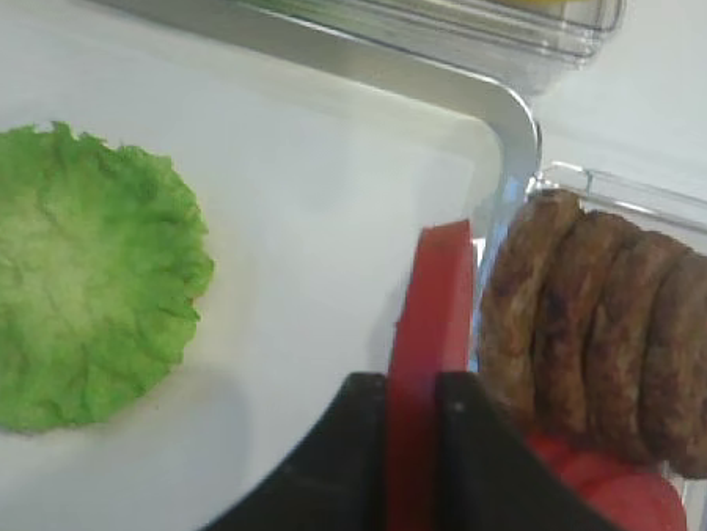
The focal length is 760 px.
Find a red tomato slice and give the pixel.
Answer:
(426,393)

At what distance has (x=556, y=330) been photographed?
10.42 inches

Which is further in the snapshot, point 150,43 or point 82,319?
point 150,43

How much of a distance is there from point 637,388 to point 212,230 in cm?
18.5

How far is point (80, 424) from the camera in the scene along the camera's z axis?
1.057ft

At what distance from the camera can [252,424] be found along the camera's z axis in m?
0.325

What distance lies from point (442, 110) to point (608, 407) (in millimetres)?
154

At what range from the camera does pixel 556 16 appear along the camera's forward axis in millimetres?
298

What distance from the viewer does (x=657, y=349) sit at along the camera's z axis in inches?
10.88

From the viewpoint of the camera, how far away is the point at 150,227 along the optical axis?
1.034 feet

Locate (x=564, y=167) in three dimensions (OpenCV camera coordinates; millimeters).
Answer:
(97, -45, 347)

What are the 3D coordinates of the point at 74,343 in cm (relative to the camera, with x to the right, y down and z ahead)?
(-10.7, 3.0, 30.6)

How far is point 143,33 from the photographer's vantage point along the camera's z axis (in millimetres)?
347

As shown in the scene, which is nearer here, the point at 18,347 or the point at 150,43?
the point at 18,347

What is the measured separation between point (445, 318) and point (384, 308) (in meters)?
0.208

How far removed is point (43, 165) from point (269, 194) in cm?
8.9

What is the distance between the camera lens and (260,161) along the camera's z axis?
1.120 ft

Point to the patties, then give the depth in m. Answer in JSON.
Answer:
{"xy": [622, 346], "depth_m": 0.271}
